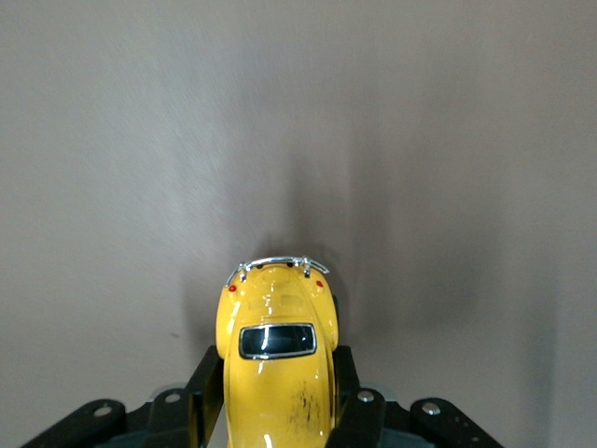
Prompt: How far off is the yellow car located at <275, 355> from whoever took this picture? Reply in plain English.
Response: Seen from the camera, the yellow car located at <275, 355> lies at a depth of 12.6 cm.

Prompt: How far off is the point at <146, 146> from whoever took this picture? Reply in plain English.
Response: Seen from the camera, the point at <146, 146> lies at a depth of 16.2 cm.

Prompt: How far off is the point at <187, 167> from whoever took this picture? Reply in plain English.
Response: Seen from the camera, the point at <187, 167> lies at a depth of 16.5 cm.

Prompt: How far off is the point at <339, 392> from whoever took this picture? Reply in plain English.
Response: Seen from the camera, the point at <339, 392> lies at a depth of 12.5 cm.

